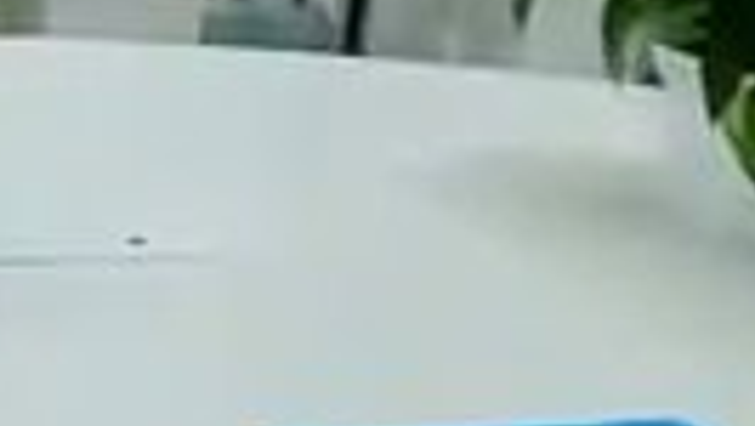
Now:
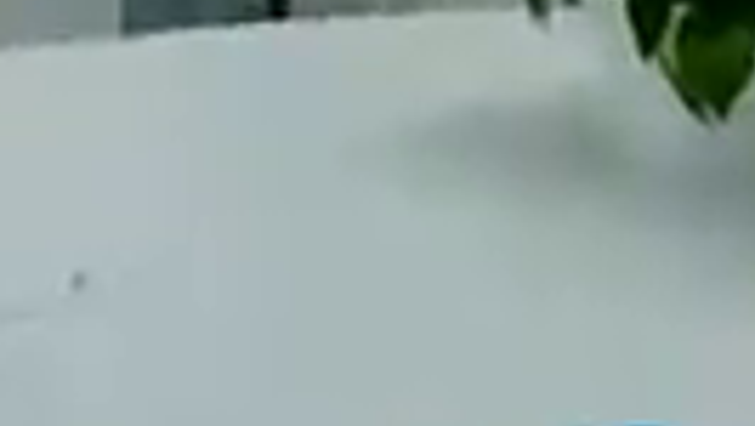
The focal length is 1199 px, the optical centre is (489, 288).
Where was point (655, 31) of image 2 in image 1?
[724, 96]
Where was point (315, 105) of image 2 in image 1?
[383, 127]
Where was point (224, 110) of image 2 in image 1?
[295, 123]
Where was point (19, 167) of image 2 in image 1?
[92, 140]
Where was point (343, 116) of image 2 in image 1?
[410, 146]
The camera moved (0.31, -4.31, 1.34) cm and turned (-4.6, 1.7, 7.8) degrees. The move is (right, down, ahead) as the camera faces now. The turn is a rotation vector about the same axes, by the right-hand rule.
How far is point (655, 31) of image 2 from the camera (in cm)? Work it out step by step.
Same point in image 1: (724, 96)
Lens distortion: small
Without the rotation = (724, 96) rotated by (4.6, -1.7, -7.8) degrees = (656, -31)
Parallax in y = -31 - 31 = -62 px
Pixels from centre = -31 - 288 = -319 px
Depth = (focal length * move down - pixels from centre * move ahead) / parallax = (1199 * (-4.31) - (-319) * 1.34) / (-62) = (-5167.69 - (-427.46)) / (-62) = -4740.23 / (-62) = 76.5 cm
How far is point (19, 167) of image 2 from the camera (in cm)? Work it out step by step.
Same point in image 1: (92, 140)
Lens distortion: too large to triangulate
Estimated depth: about 76.4 cm
